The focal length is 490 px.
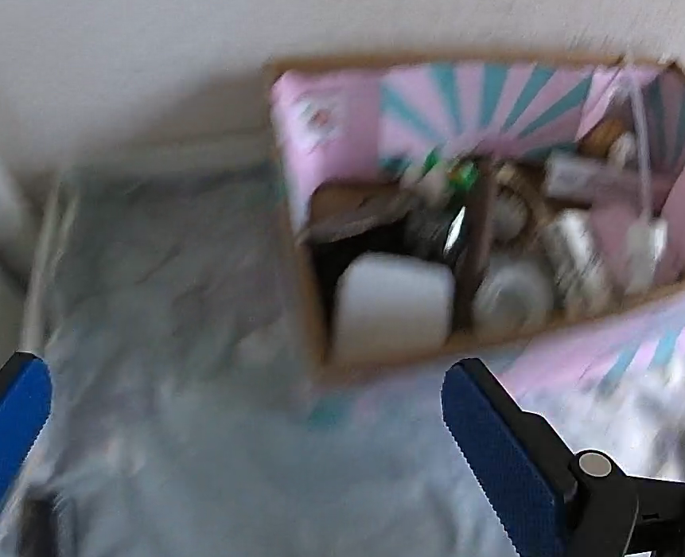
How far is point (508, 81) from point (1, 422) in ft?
1.059

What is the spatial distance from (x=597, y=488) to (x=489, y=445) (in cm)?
2.8

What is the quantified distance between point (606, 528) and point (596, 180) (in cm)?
30.9

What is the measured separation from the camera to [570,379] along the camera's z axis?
0.286 meters

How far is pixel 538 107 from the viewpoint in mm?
308

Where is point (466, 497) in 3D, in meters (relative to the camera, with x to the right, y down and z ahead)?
(0.076, 0.125, 0.257)

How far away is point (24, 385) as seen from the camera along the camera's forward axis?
3.45 inches

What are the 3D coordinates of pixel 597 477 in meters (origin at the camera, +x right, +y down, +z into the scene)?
(0.047, 0.035, 0.073)

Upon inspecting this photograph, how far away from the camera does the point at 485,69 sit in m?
0.286

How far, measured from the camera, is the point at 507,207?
0.304 meters

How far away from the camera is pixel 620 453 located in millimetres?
262

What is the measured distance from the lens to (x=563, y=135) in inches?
12.89

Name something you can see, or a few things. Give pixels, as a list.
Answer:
- sheet (249, 533)
- dark tube (46, 553)

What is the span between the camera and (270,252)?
33.3 cm

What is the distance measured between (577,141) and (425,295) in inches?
7.59
